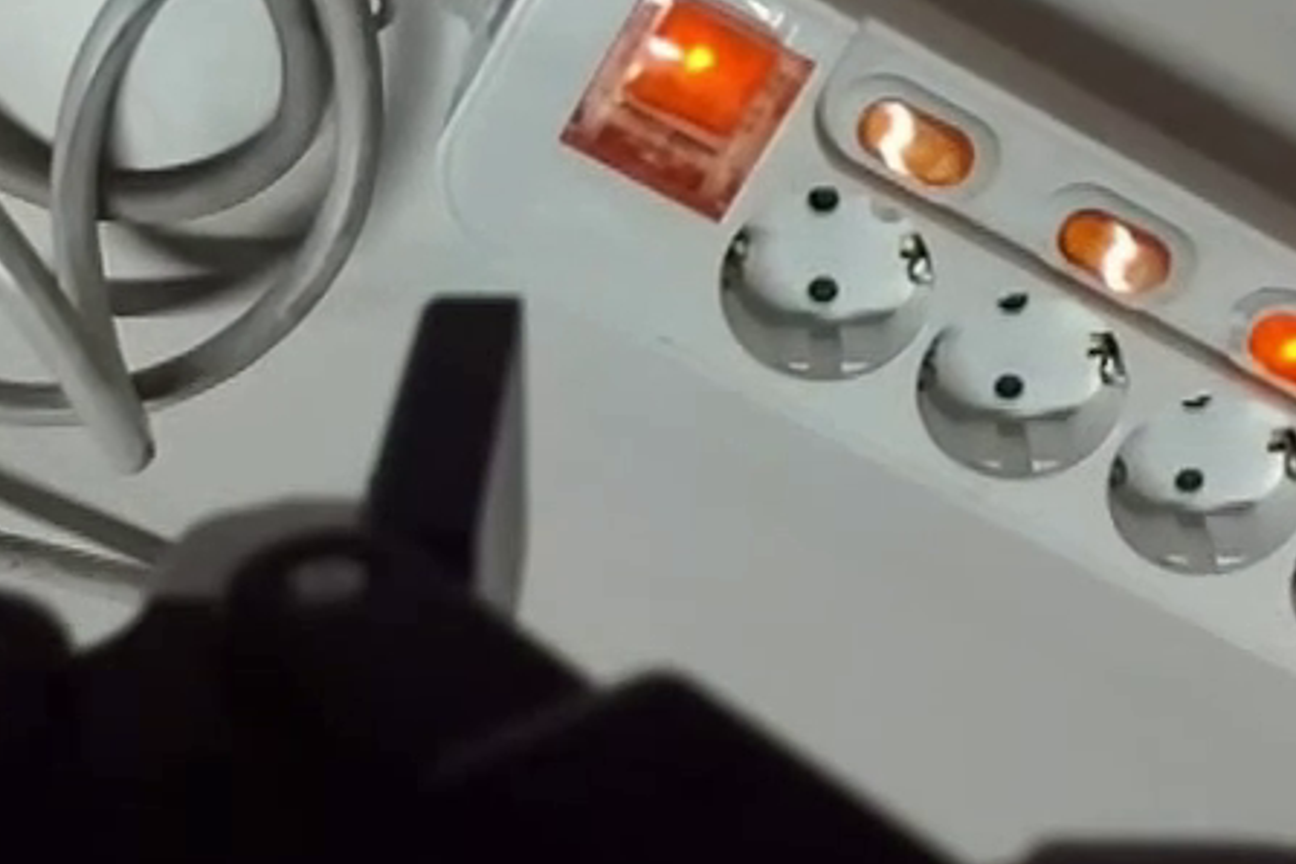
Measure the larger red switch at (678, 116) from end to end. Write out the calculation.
True span ≈ 3.7 cm
Edge pixels: (639, 185), (741, 9)
Span in the image = √((741 − 639)² + (185 − 9)²) = 203 px
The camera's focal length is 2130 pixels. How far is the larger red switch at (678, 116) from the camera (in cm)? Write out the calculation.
Depth = focal length × true span ÷ span in the image = 2130 × 3.7 ÷ 203 = 38.8 cm
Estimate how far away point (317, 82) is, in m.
0.40
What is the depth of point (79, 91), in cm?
41.1
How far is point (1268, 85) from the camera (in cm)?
41.4
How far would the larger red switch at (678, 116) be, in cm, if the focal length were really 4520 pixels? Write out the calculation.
Depth = focal length × true span ÷ span in the image = 4520 × 3.7 ÷ 203 = 82.4 cm
